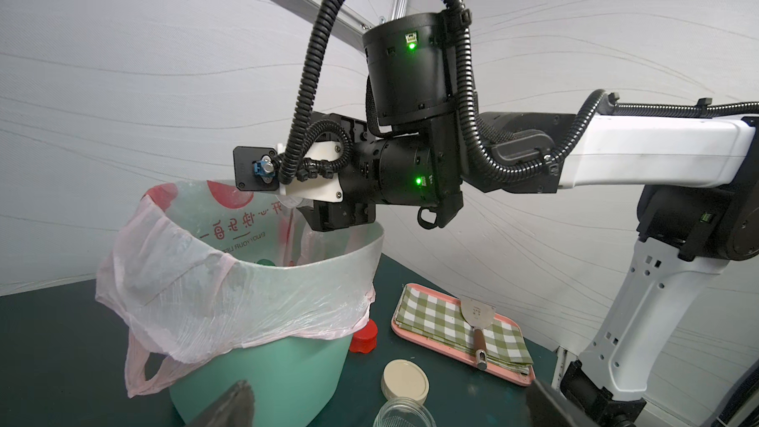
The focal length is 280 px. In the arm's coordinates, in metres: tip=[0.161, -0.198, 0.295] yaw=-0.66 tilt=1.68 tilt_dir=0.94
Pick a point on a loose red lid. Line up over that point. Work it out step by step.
Loose red lid: pixel (363, 339)
Going straight down, the gripper lands: below the picture
Gap right in the picture ≈ 0.016 m
Gap up in the picture ≈ 0.339 m
Picture right, in the arm's axes = (cos(yaw), sin(yaw)) = (cos(-0.66), sin(-0.66)) = (0.790, -0.613)
Picture up, in the arm's axes = (-sin(yaw), cos(yaw)) = (0.613, 0.790)
Move = gap right × picture right + gap up × picture up = 0.016 × (0.790, -0.613) + 0.339 × (0.613, 0.790) = (0.220, 0.258) m
Target = tip + move = (0.161, -0.198) + (0.220, 0.258) = (0.381, 0.060) m
Distance to move = √(0.220² + 0.258²) = 0.339 m
Lined up to begin with (within 0.02 m)? 0.339 ≥ 0.02, so no
